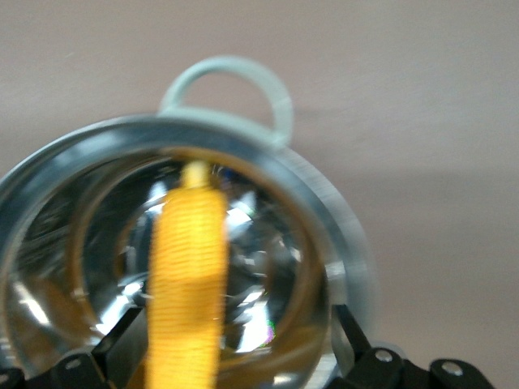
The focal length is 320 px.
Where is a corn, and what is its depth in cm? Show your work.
Pixel: (188, 267)
Edges: (150, 274), (226, 277)
Apparent size = √((226 − 150)² + (277 − 274)²) = 76 px
Actual size ≈ 4.5 cm
Depth = focal length × actual size / apparent size = 320 × 4.5 / 76 = 18.9 cm
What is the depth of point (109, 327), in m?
0.247
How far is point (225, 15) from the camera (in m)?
0.281
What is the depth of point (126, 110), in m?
0.290
